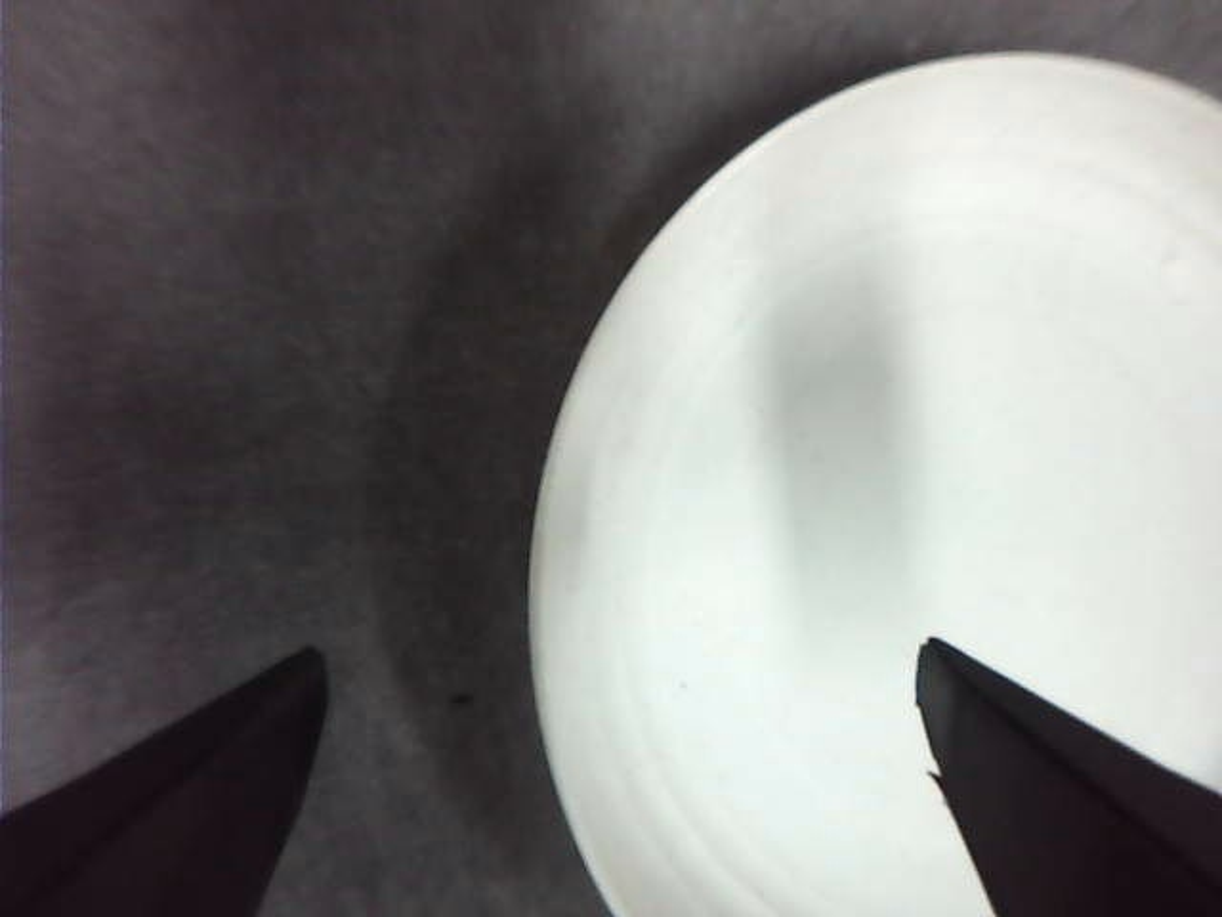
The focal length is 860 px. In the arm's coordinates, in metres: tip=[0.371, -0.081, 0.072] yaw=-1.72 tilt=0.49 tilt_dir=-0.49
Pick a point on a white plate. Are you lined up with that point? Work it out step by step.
White plate: pixel (898, 392)
Spot straight below the gripper: (599, 643)
Gap right in the picture ≈ 0.067 m
Gap up in the picture ≈ 0.050 m
Picture right, in the arm's axes = (cos(yaw), sin(yaw)) = (cos(-1.72), sin(-1.72)) = (-0.149, -0.989)
Picture up, in the arm's axes = (-sin(yaw), cos(yaw)) = (0.989, -0.149)
Move = gap right · picture right + gap up · picture up = 0.067 · (-0.149, -0.989) + 0.050 · (0.989, -0.149) = (0.039, -0.074) m
New position = tip + move = (0.371, -0.081) + (0.039, -0.074) = (0.410, -0.155) m
Distance to move = √(0.039² + (-0.074)²) = 0.084 m
Lined up (within 0.02 m)? 0.084 ≥ 0.02, so no
